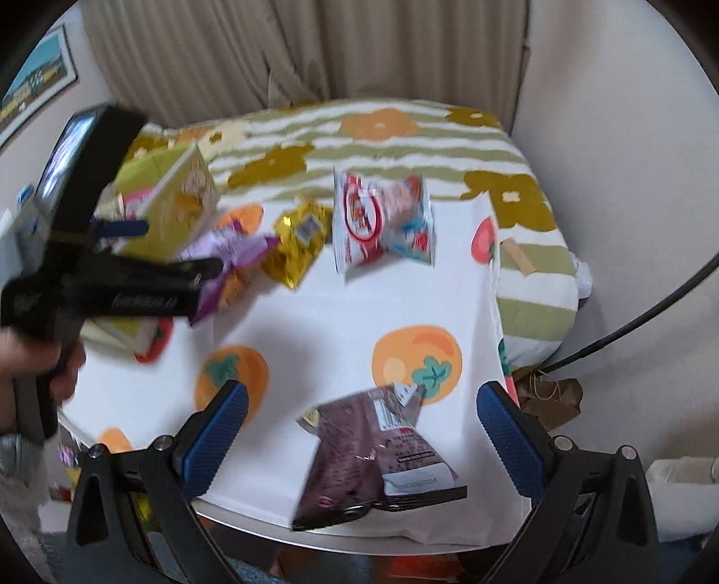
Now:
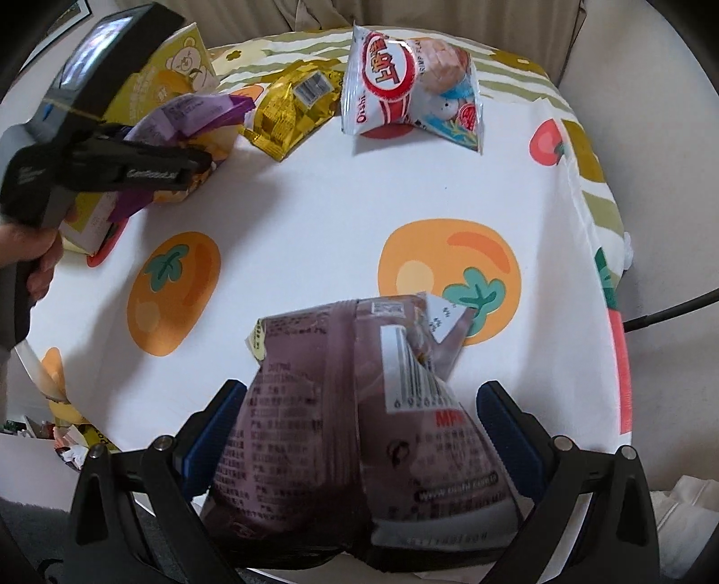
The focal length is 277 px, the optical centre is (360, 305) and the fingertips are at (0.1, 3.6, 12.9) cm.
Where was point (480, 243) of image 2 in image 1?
[433, 339]
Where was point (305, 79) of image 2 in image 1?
[302, 222]
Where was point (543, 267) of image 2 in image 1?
[475, 348]
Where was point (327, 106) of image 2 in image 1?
[320, 239]
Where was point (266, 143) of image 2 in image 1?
[281, 277]
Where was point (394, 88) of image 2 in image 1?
[369, 237]
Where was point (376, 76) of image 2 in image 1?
[355, 225]
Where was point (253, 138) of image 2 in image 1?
[271, 272]
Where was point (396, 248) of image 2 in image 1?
[380, 351]
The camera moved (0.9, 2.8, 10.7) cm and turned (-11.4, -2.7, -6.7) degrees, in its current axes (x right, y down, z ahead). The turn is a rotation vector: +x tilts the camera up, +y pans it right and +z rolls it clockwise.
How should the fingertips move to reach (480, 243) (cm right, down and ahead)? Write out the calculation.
In image 1: (433, 339)
Lens distortion: too large to triangulate
Estimated depth ≈ 15.7 cm
Right of the camera ≈ 7.5 cm
Down from the camera ≈ -3.9 cm
From the fingertips = (right, down, depth) − fingertips = (7.5, -3.9, 15.7) − (0.1, 3.6, 12.9) = (7.4, -7.5, 2.8) cm
Between the fingers? no
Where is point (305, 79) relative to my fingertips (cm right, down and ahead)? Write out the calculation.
In image 1: (302, 222)
Lens distortion: too large to triangulate
Estimated depth ≈ 17.0 cm
Right of the camera ≈ -4.6 cm
Down from the camera ≈ -19.0 cm
From the fingertips = (right, down, depth) − fingertips = (-4.6, -19.0, 17.0) − (0.1, 3.6, 12.9) = (-4.7, -22.6, 4.1) cm
Between the fingers? no
